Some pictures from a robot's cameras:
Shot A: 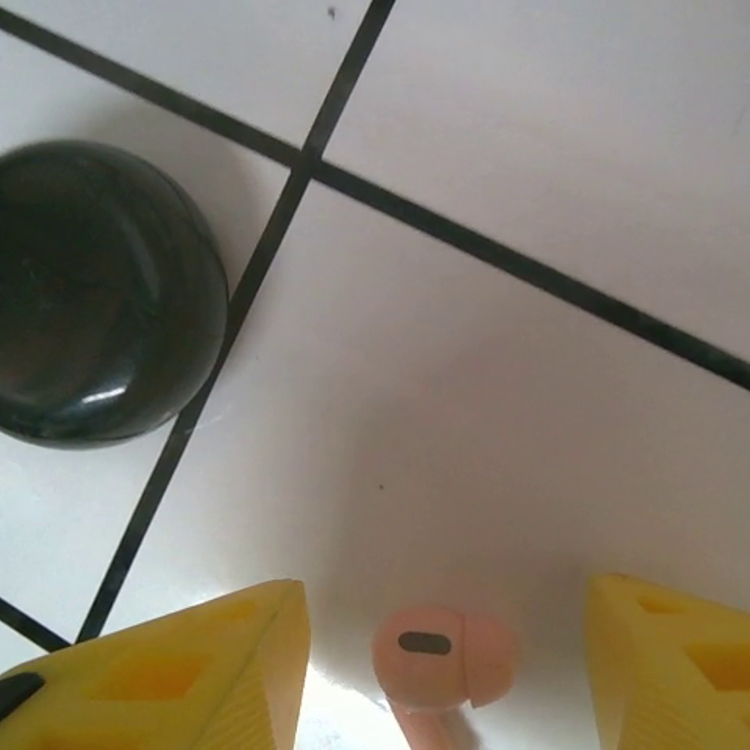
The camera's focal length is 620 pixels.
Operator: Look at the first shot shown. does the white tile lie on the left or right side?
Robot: right
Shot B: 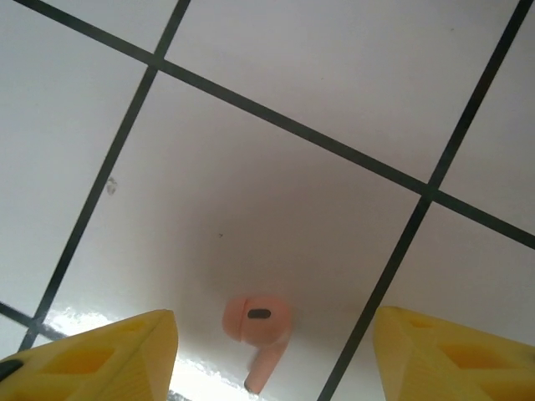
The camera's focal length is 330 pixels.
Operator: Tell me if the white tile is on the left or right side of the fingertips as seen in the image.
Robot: left
